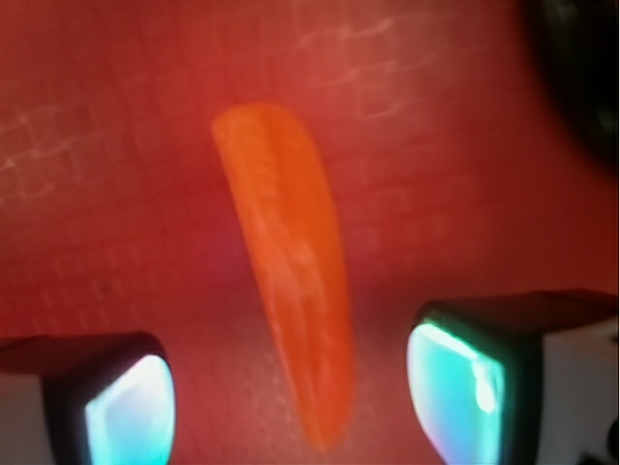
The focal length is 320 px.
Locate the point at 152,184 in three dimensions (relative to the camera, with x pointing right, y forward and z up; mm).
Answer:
(-35, 78, 13)

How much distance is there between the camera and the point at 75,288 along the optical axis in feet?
0.281

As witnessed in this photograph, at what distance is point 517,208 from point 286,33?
72mm

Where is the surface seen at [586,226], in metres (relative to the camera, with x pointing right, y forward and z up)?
(0.082, 0.082, 0.003)

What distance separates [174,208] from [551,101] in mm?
97

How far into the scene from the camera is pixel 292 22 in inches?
2.70

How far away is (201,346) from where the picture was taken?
9.1cm

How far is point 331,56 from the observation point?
7.0 centimetres

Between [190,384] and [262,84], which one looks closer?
[262,84]

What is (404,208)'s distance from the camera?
0.080 metres

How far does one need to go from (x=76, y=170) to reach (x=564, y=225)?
0.423 feet

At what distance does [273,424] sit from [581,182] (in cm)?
11.4

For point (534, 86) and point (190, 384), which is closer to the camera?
point (534, 86)

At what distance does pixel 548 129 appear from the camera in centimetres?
7.5

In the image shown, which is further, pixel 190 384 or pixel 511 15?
pixel 190 384

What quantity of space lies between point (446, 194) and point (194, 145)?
6.4cm

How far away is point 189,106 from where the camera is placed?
0.073 metres

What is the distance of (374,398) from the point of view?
98 millimetres

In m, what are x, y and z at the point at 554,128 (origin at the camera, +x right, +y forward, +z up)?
(0.065, 0.075, 0.027)

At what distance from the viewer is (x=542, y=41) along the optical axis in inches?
2.63

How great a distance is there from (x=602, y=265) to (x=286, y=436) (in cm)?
11.1
